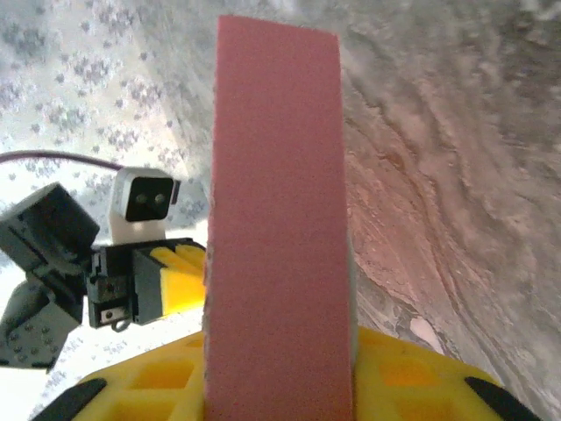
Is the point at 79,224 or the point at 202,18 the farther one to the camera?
the point at 79,224

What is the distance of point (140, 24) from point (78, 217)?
1.227 feet

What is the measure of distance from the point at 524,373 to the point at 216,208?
0.425ft

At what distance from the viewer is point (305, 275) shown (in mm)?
63

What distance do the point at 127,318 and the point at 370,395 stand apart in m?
0.275

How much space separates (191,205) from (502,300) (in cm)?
63.8

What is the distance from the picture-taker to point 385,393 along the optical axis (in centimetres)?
5.9

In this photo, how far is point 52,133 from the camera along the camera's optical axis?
1.778 ft

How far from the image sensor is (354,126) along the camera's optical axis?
5.95 inches

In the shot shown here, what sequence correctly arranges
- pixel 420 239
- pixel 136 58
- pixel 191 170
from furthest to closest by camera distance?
pixel 191 170
pixel 136 58
pixel 420 239

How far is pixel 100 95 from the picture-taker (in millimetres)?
553

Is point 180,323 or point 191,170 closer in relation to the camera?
point 191,170

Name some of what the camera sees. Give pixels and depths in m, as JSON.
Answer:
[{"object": "narrow pink panel", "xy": [279, 176], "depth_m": 0.065}]

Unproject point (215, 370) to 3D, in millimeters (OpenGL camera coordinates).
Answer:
(-11, -27, -58)

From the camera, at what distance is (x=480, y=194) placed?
10.7 centimetres

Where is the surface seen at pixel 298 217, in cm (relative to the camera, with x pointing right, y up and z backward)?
(0.3, -0.1, -6.4)

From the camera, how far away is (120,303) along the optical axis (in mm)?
280

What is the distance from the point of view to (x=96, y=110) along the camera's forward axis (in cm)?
55.9
